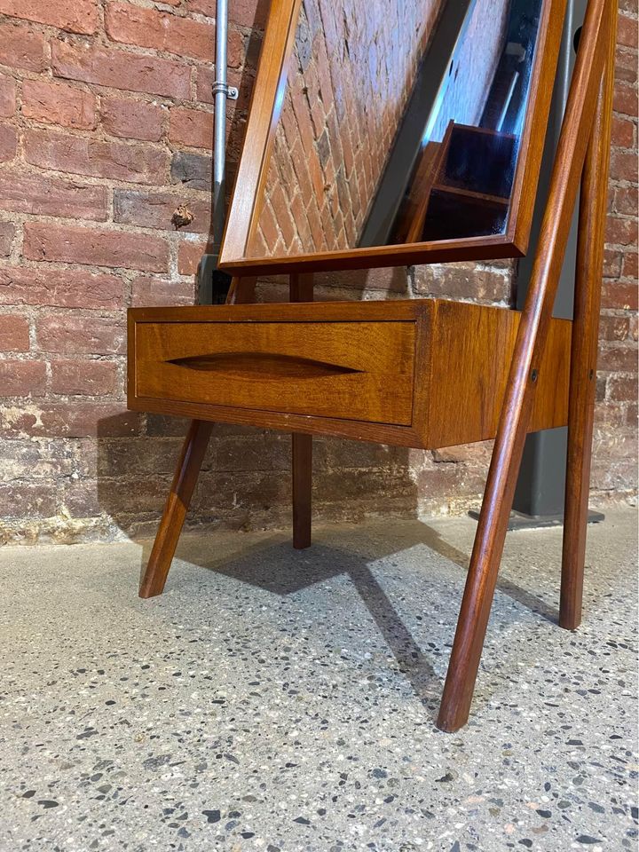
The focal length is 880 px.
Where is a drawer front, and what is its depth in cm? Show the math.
Position in the image: (283, 366)
Edges: (137, 358), (411, 374)
Size in pixels = √((411 - 137)² + (374 - 358)²) = 274 px
Actual size ≈ 30.5 cm
Depth = focal length · actual size / size in pixels = 880 · 30.5 / 274 = 98.0 cm
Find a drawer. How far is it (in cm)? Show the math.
Position in the image: (341, 366)
Edges: (131, 359), (568, 377)
Size in pixels = √((568 - 131)² + (377 - 359)²) = 437 px
Actual size ≈ 47.5 cm
Depth = focal length · actual size / size in pixels = 880 · 47.5 / 437 = 95.7 cm
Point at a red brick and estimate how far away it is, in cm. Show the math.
Position in the image: (95, 247)
Edges: (24, 238), (168, 256)
Size in pixels = √((168 - 24)² + (256 - 238)²) = 145 px
Actual size ≈ 22.1 cm
Depth = focal length · actual size / size in pixels = 880 · 22.1 / 145 = 134.1 cm
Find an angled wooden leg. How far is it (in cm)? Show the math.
Position in the image: (185, 477)
Edges: (150, 595), (246, 278)
Size in pixels = √((246 - 150)² + (595 - 278)²) = 331 px
Actual size ≈ 44.4 cm
Depth = focal length · actual size / size in pixels = 880 · 44.4 / 331 = 118.0 cm
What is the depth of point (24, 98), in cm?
128.4
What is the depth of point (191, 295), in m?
1.397
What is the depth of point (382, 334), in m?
0.903
